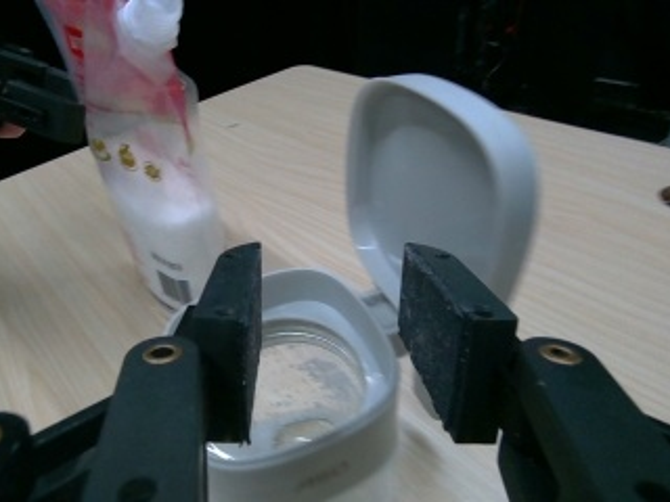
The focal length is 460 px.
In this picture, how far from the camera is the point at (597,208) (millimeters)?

Somewhere near 383 mm.

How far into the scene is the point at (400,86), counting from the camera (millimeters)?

Around 128 mm.

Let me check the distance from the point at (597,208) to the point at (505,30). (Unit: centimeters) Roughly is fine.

167 cm or so.

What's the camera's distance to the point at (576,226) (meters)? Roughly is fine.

0.36 m.

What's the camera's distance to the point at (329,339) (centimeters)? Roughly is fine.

The depth is 18 cm.

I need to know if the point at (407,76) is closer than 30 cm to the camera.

yes

